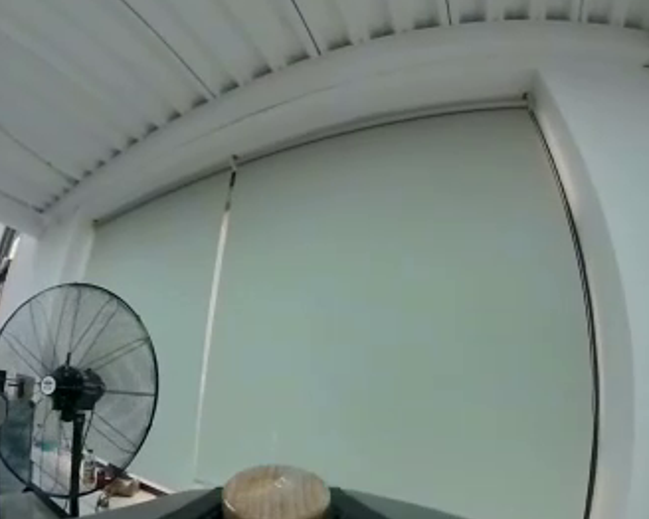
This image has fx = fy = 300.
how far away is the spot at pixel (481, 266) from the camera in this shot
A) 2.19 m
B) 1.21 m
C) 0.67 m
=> B) 1.21 m
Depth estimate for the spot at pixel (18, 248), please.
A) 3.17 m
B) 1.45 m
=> A) 3.17 m
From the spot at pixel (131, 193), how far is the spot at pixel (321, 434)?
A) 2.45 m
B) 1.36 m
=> A) 2.45 m
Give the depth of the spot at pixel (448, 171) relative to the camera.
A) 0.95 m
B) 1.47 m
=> B) 1.47 m
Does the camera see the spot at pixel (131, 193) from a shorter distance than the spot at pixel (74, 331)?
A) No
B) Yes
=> A) No
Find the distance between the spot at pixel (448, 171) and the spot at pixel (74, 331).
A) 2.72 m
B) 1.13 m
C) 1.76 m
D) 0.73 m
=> C) 1.76 m
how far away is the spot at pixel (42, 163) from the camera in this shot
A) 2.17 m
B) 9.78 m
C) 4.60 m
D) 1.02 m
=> A) 2.17 m
